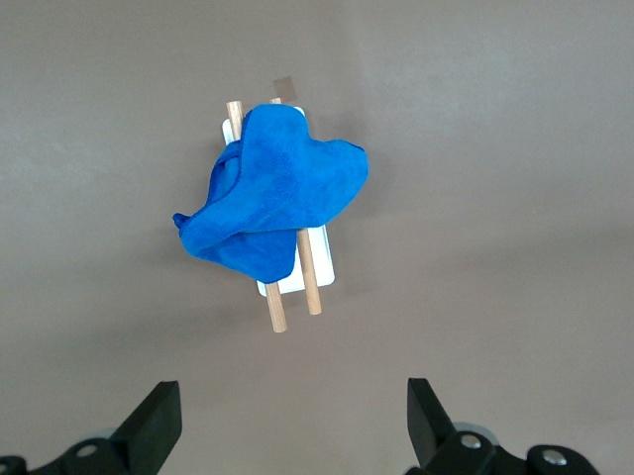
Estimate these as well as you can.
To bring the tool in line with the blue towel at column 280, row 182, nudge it left.
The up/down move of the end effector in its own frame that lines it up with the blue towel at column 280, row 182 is 4in up.
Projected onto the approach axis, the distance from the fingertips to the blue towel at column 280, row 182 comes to 7in.
